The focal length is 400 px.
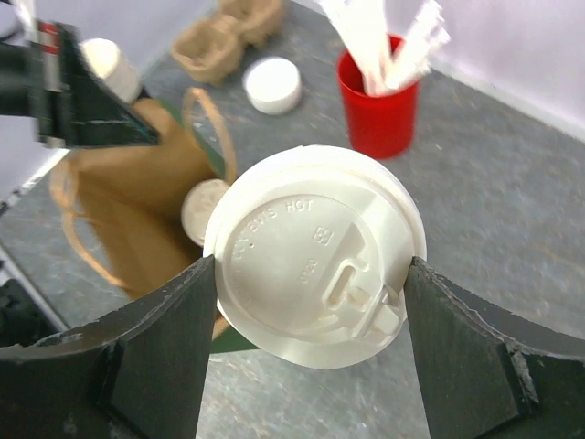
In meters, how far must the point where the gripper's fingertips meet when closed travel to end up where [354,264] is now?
0.016

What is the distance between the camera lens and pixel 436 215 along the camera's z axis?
56.3 cm

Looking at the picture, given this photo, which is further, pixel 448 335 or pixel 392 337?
pixel 392 337

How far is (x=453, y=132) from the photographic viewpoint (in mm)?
605

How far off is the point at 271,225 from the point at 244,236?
0.036 feet

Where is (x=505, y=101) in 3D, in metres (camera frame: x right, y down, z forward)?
(0.337, -0.186, 0.604)

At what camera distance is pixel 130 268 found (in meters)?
0.382

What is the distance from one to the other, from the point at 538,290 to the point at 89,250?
0.687 m

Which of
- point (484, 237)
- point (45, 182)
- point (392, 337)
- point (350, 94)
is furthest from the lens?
point (45, 182)

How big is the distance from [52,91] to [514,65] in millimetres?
594

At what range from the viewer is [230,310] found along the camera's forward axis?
156 millimetres

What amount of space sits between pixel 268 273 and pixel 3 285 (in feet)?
2.338

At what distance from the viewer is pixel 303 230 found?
0.142m

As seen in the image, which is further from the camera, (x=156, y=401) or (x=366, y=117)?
(x=366, y=117)

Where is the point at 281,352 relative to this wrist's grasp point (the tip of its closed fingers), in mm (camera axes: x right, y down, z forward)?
(-12, 37, 11)

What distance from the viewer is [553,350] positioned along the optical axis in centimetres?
6.1

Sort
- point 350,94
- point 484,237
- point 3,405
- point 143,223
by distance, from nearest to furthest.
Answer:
point 3,405 → point 143,223 → point 350,94 → point 484,237

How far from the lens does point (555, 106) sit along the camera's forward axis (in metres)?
0.569

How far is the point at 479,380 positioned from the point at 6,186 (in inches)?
37.77

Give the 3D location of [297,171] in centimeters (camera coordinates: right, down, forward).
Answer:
(0.2, -1.7, 13.8)

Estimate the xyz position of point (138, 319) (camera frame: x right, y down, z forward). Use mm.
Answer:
(-34, 22, 89)

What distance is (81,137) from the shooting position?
36.6cm

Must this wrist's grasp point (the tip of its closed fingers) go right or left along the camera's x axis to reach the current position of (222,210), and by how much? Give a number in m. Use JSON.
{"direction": "left", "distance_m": 0.033}

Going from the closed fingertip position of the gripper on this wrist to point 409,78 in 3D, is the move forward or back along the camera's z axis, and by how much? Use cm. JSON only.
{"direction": "forward", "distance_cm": 30.3}

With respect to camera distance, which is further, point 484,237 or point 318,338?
point 484,237

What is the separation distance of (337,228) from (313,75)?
0.625 m

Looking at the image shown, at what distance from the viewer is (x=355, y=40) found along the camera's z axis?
0.511 m
